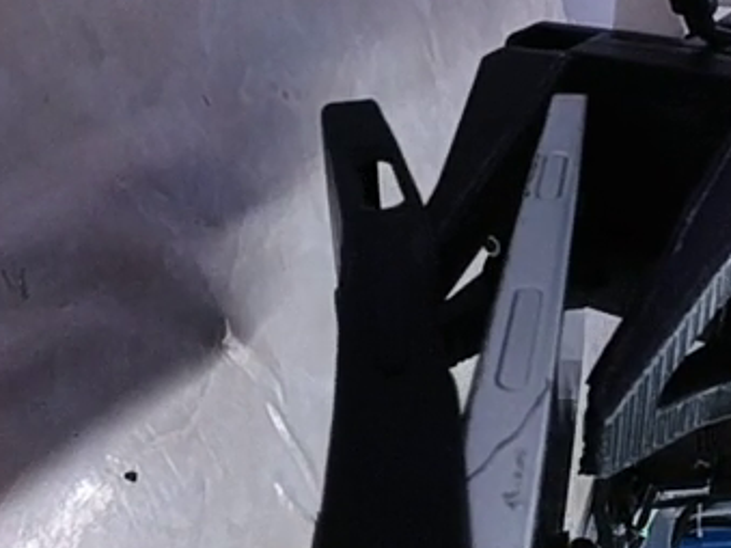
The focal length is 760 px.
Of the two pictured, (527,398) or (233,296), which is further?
(233,296)

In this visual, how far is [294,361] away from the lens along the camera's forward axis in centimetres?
21.2

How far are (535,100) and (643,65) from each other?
2.4 centimetres

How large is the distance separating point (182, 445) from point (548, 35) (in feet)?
0.427

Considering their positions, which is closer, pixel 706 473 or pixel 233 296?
pixel 233 296

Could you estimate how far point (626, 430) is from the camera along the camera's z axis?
0.107 metres

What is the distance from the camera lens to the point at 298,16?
230 millimetres

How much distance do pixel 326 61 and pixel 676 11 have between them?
12.3cm

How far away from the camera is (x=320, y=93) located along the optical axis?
23.8 centimetres

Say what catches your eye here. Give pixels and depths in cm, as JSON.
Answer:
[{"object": "phone", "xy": [522, 365], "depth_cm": 8.9}]

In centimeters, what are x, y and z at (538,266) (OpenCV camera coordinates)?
(2.3, -0.1, 10.0)

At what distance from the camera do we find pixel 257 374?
198 millimetres

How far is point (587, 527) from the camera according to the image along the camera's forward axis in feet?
1.552

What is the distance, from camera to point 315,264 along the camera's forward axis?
0.746ft

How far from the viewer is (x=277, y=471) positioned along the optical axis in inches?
7.87

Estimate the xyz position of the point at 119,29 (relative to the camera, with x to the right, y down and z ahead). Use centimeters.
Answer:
(-5.7, -5.4, 16.2)

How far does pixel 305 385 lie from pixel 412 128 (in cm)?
12.5

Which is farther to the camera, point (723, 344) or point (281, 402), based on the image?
point (281, 402)
